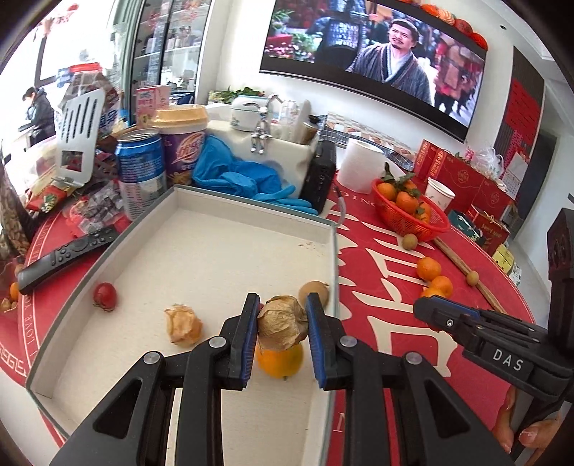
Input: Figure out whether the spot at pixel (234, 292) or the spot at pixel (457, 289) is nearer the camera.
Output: the spot at pixel (234, 292)
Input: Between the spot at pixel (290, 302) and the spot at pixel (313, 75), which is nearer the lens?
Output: the spot at pixel (290, 302)
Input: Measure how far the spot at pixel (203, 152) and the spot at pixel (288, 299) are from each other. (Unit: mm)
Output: ~251 mm
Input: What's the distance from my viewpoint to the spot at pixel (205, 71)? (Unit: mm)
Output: ~1370 mm
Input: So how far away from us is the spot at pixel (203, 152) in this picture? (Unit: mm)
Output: ~273 mm
